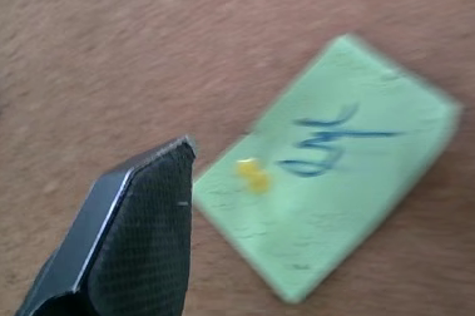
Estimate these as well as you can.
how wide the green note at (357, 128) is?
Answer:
about 5.4 cm
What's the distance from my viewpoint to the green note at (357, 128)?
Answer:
about 16.4 cm
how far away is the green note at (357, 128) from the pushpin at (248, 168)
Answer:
about 3.8 cm
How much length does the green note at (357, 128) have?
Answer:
about 8.2 cm
